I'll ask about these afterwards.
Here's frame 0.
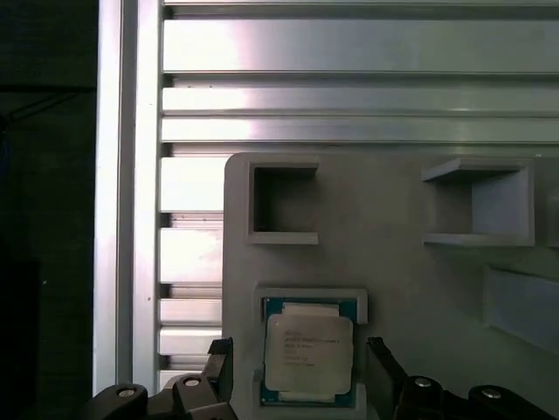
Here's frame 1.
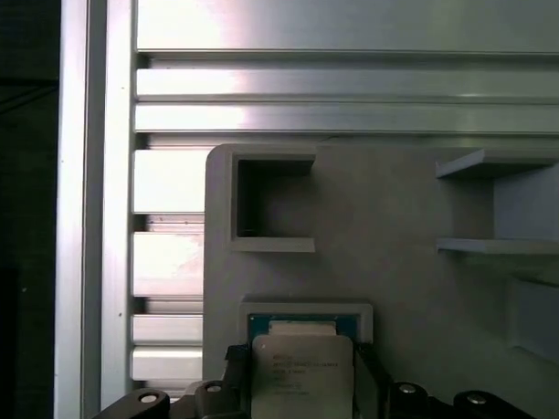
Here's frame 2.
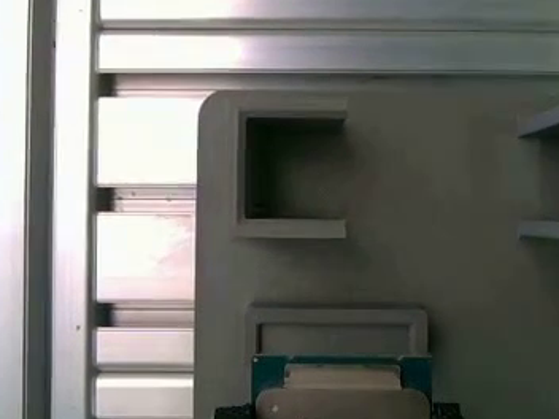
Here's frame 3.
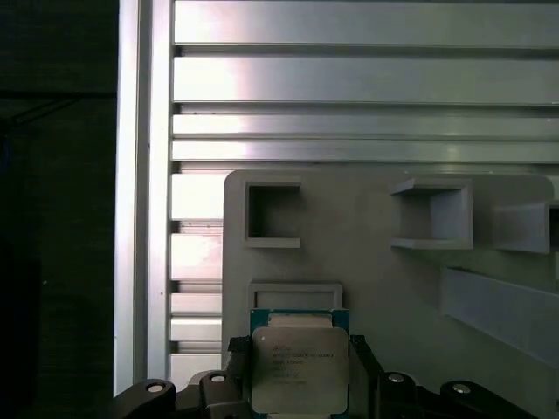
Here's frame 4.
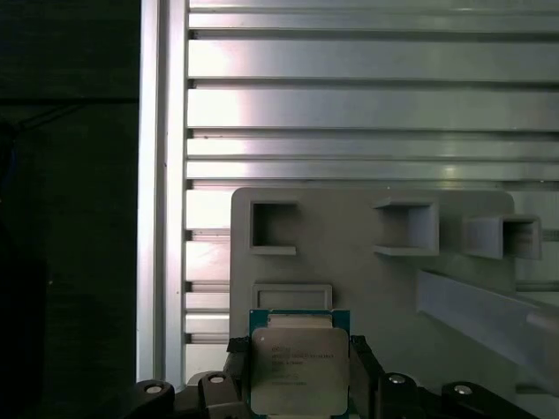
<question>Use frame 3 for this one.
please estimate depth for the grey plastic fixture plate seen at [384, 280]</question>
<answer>224 millimeters.</answer>
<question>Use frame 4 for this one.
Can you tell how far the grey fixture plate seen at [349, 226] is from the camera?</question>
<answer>266 millimeters.</answer>
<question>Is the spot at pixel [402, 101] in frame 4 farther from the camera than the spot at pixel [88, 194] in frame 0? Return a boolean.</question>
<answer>False</answer>
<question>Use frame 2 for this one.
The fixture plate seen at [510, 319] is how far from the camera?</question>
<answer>209 millimeters.</answer>
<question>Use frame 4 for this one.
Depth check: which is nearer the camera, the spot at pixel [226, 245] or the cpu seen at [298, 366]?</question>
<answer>The cpu seen at [298, 366].</answer>
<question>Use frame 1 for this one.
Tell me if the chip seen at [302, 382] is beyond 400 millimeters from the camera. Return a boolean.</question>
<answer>False</answer>
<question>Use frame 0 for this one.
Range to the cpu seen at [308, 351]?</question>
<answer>171 millimeters.</answer>
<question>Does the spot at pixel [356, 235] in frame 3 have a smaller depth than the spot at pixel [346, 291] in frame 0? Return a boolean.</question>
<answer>False</answer>
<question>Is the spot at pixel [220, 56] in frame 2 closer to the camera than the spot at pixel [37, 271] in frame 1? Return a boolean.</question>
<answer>True</answer>
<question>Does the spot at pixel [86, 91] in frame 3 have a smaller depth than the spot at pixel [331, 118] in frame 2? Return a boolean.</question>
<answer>False</answer>
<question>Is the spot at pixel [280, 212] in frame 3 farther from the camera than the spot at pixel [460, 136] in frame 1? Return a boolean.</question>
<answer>True</answer>
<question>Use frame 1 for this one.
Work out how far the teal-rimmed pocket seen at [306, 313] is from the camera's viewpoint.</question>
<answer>158 millimeters.</answer>
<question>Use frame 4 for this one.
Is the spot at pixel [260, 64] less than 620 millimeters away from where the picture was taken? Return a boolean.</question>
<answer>True</answer>
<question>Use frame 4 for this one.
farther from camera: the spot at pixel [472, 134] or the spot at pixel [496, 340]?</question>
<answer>The spot at pixel [472, 134].</answer>
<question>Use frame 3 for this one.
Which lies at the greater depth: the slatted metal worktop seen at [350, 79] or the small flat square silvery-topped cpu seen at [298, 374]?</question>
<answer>The slatted metal worktop.</answer>
